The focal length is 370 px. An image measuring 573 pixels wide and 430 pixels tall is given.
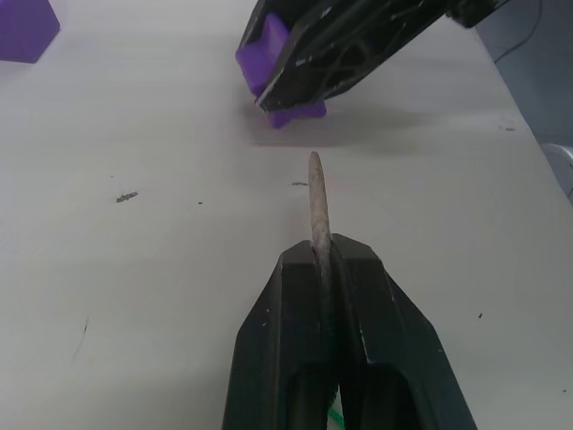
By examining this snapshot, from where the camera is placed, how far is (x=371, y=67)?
119 millimetres

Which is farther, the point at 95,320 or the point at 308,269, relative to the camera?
the point at 95,320

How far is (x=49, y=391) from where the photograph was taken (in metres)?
0.092

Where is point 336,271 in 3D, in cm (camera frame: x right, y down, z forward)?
(1.1, 1.2, 8.0)

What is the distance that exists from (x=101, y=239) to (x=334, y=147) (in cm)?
8.8

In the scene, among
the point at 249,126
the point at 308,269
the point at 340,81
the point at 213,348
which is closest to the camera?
the point at 308,269

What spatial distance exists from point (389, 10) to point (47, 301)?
0.128 meters

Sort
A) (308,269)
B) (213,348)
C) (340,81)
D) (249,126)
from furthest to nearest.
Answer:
1. (249,126)
2. (340,81)
3. (213,348)
4. (308,269)

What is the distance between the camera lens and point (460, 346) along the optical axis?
0.337ft

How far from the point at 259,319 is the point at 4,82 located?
0.168 m

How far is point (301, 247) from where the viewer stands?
0.292 feet

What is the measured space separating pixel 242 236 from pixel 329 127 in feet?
0.198

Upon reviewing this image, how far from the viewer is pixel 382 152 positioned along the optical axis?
0.468 feet

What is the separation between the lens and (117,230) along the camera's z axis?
0.118 meters

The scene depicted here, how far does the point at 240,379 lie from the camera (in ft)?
0.194

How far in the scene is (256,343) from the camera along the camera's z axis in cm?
6.4

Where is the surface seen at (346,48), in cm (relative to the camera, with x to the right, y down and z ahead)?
(1.8, -4.9, 10.9)

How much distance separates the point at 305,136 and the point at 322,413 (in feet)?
0.346

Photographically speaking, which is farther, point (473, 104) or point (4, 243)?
point (473, 104)

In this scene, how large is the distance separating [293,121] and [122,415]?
0.376ft

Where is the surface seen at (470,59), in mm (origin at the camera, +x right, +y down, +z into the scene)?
(91, -77, 181)

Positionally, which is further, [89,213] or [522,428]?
[89,213]

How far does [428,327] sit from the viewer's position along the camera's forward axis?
0.064 meters
